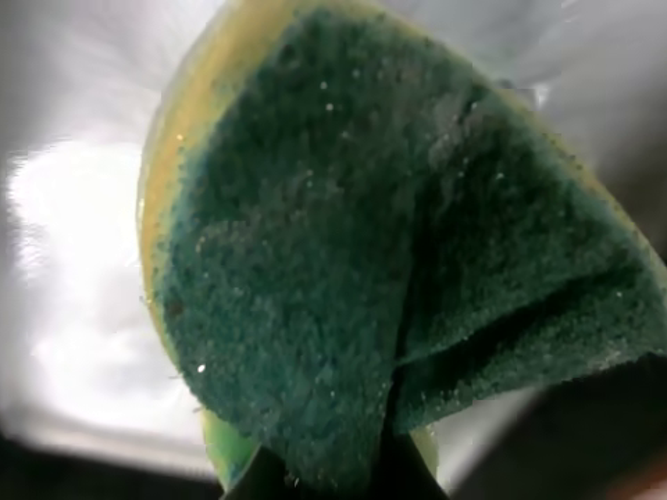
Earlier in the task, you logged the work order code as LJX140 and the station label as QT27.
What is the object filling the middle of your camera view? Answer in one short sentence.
It is a sponge with a dark green scouring side and a yellow edge.
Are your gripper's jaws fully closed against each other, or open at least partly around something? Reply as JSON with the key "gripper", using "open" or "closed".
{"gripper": "open"}
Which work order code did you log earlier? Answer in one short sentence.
The work order code was LJX140.
what is distance of the point at (232, 246) to the camera
In metres, please. Use a full sentence.
The point at (232, 246) is at a depth of 0.070 meters.
what is distance of the green sponge at (409, 278) to the camera
In metres, please. Use a full sentence.
Measured from the camera, the green sponge at (409, 278) is 0.070 meters away.
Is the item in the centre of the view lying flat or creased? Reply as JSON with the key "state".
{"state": "creased"}
